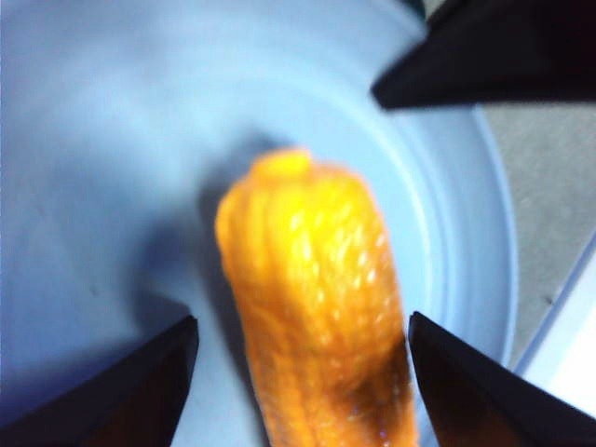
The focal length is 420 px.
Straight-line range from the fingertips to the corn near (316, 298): 0.8 in.
